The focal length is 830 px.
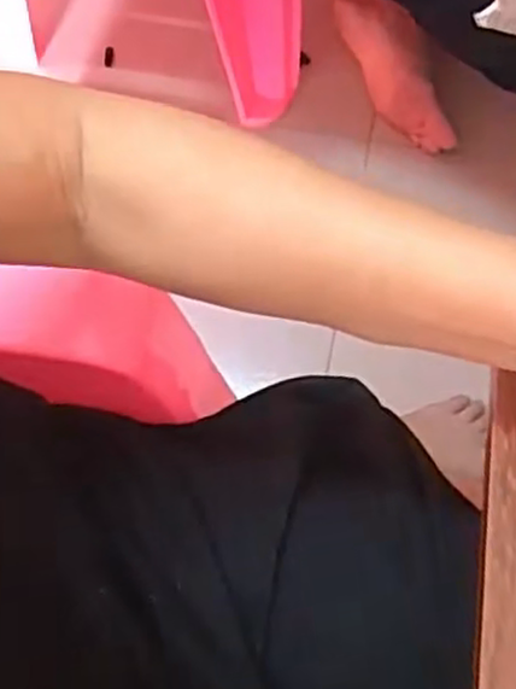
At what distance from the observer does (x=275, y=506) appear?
47.8 centimetres

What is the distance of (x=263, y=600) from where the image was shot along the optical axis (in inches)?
17.51

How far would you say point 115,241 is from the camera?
306mm

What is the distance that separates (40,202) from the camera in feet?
0.929

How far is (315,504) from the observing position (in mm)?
483

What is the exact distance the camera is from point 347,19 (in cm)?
87.6

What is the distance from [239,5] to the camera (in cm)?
76.2

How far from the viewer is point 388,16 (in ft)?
2.788

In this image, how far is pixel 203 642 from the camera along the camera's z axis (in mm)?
426

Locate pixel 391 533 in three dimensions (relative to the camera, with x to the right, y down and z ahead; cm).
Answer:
(7.5, 10.0, 47.7)

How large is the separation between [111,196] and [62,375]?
5.25 inches

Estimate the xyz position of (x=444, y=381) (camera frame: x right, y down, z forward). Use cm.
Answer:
(18.9, 3.5, 84.4)

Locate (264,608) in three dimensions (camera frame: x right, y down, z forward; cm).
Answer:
(0.6, 12.5, 44.3)
